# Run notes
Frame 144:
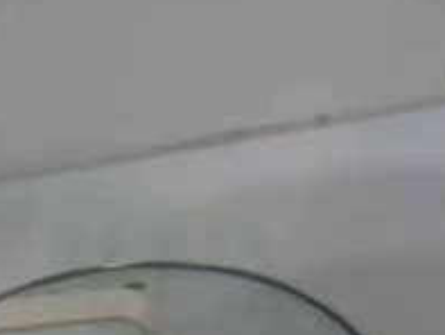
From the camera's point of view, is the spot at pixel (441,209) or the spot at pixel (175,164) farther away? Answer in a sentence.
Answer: Depth comparison of the spot at pixel (175,164) and the spot at pixel (441,209): the farther is the spot at pixel (175,164).
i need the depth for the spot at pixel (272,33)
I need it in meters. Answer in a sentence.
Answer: The spot at pixel (272,33) has a depth from the camera of 0.647 meters.
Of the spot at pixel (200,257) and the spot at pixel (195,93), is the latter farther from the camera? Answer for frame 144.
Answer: yes
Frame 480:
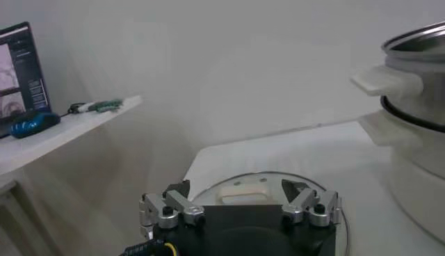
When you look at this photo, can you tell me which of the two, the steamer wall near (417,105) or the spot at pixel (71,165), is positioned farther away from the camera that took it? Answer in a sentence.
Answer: Checking the steamer wall near (417,105) against the spot at pixel (71,165), the farther from the camera turns out to be the spot at pixel (71,165).
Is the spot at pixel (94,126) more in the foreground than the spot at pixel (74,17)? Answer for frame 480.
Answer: yes
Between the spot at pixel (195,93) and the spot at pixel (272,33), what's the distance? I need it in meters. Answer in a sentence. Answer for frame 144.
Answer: Measured point to point, the spot at pixel (195,93) and the spot at pixel (272,33) are 0.079 meters apart.
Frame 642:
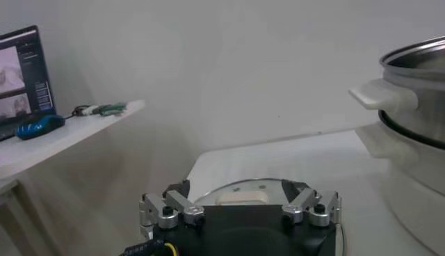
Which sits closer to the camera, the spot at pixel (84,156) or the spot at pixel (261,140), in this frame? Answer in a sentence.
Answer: In the comparison between the spot at pixel (84,156) and the spot at pixel (261,140), the closer to the camera is the spot at pixel (261,140).
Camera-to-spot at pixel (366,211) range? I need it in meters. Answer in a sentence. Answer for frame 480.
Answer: The spot at pixel (366,211) sits 0.327 meters from the camera.
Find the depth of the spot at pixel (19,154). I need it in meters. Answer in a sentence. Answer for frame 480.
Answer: Seen from the camera, the spot at pixel (19,154) lies at a depth of 0.297 meters.
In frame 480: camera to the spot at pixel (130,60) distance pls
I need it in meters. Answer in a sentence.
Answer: The spot at pixel (130,60) lies at roughly 0.674 meters from the camera.
